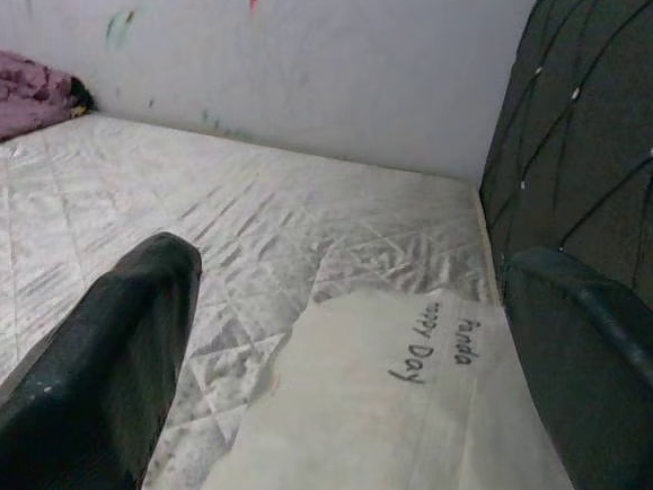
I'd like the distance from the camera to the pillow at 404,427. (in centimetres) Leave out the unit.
35.2

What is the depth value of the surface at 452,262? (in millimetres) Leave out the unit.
901

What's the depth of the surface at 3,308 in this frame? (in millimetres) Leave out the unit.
652

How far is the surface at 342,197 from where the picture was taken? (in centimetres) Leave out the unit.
110.9

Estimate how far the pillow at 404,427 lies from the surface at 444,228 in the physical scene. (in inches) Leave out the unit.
28.2

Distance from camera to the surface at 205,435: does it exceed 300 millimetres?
yes

